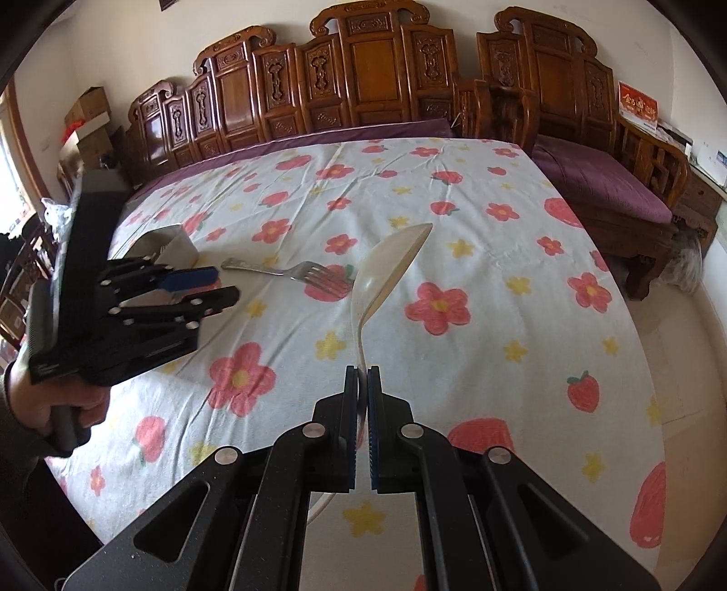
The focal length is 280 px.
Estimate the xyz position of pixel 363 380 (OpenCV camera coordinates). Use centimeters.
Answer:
(0.1, 3.1, 11.6)

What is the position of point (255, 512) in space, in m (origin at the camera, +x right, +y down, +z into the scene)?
(-0.024, 0.046, 0.047)

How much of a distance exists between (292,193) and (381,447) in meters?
0.432

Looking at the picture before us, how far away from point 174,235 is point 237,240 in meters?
0.108

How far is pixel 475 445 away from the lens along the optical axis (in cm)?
15.9

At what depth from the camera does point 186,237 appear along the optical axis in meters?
0.319

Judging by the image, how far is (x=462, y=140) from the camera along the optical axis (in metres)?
0.506

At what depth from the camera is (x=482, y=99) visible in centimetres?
48.0

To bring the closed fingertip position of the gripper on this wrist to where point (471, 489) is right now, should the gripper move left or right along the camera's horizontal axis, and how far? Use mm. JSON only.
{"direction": "right", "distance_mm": 30}

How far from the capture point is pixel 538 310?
21.7 cm

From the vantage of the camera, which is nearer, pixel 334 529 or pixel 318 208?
pixel 334 529

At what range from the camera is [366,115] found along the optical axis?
39.82 inches

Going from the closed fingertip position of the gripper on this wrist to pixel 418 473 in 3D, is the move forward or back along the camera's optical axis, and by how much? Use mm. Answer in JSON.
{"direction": "back", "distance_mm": 63}

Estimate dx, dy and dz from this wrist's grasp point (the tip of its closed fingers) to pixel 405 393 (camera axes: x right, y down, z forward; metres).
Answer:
(0.030, 0.025, 0.063)

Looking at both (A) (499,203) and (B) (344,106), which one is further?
(B) (344,106)

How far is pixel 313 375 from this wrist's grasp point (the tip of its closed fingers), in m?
0.093

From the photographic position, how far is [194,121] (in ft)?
3.627

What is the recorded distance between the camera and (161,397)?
0.695ft

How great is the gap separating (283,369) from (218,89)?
1.571 m

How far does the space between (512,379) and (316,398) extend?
0.148 meters

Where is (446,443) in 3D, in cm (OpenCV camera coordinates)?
(2.5, 4.0, 7.3)

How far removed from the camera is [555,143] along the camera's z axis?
2.371ft

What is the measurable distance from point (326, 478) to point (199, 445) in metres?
0.181

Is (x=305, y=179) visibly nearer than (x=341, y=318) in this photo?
No

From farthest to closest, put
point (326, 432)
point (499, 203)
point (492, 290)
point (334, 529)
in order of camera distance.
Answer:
point (499, 203) > point (492, 290) > point (334, 529) > point (326, 432)

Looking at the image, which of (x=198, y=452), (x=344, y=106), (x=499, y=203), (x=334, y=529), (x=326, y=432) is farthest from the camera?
(x=344, y=106)

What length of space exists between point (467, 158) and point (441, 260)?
0.975 ft
